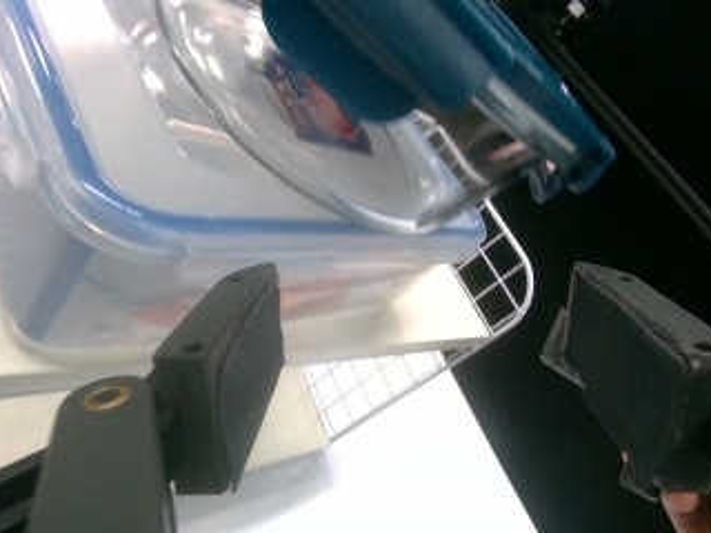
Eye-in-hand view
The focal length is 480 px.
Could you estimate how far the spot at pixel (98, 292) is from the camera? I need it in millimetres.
124 millimetres
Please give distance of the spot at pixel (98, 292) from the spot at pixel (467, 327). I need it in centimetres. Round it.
24 centimetres
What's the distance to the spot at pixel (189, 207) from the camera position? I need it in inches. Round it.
4 inches
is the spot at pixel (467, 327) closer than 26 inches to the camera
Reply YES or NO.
YES
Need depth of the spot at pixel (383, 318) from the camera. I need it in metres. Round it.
0.26 metres
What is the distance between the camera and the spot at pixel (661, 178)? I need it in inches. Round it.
42 inches
